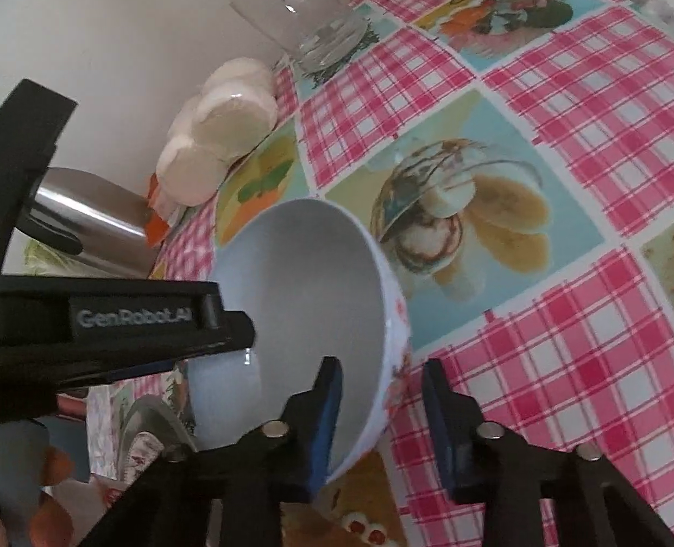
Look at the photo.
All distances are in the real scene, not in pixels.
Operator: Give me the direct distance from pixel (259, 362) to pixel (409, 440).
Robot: approximately 7.9cm
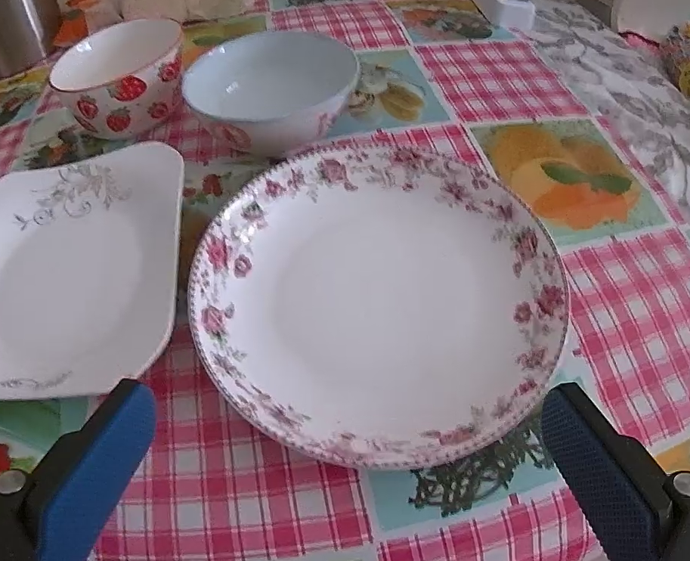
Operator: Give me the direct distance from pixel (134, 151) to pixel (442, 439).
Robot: approximately 24.4cm
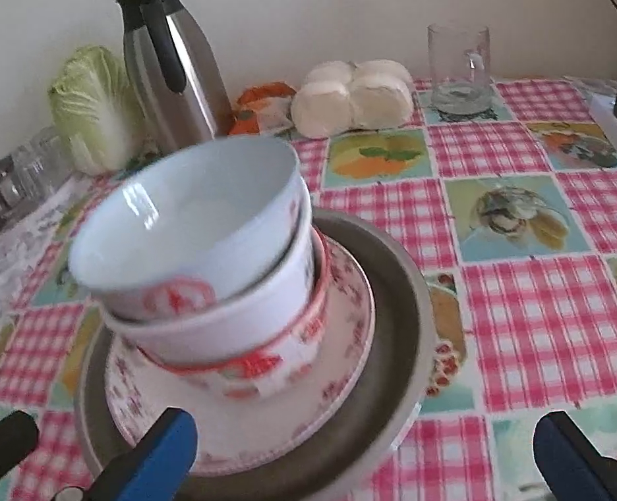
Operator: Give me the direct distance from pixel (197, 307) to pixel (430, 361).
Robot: approximately 11.2cm
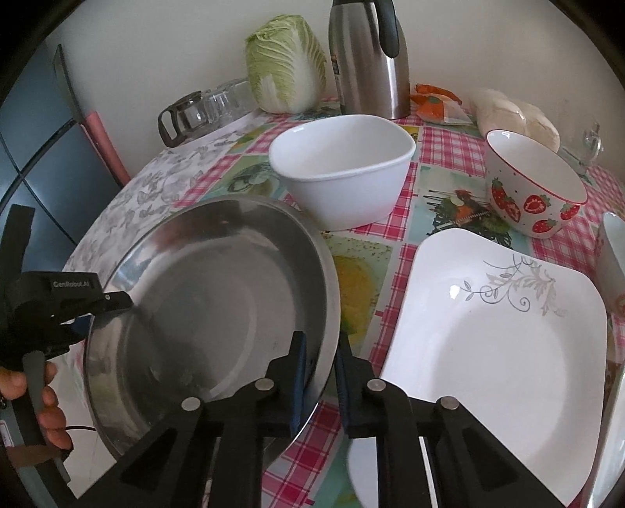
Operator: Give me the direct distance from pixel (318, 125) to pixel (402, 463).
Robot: approximately 24.1cm
